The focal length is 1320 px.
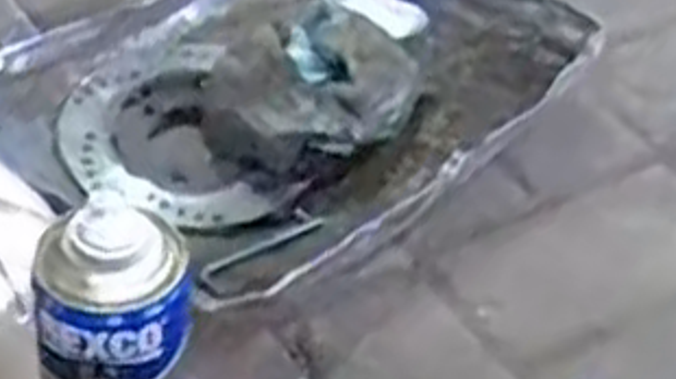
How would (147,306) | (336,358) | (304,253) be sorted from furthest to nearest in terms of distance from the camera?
(304,253), (336,358), (147,306)

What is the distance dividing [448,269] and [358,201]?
7.2 centimetres

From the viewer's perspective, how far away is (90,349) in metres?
0.519

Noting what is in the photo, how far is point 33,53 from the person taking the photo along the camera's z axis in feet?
2.784

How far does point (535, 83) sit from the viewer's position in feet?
3.155

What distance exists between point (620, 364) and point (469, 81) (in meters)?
0.295

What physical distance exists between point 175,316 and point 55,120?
382 mm

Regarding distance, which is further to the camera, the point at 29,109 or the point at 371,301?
the point at 29,109

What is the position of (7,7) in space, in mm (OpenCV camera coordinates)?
(-254, -141, 1009)

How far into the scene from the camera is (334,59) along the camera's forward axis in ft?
2.908

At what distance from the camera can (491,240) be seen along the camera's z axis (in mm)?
874

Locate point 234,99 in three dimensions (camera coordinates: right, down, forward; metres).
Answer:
(-0.067, -0.059, 0.861)

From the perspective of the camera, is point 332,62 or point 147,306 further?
point 332,62

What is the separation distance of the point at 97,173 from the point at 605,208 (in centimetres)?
33.4

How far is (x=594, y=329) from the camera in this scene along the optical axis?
809 millimetres

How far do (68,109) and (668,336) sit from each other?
418mm

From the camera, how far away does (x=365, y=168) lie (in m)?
0.873

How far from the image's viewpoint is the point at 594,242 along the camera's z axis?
34.60 inches

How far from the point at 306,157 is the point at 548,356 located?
0.658 ft

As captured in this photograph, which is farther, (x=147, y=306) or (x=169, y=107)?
(x=169, y=107)

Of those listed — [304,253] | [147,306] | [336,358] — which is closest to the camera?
[147,306]

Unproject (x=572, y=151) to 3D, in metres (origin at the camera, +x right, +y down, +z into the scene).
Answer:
(0.163, -0.026, 0.944)

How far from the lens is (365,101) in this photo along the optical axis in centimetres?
87.2
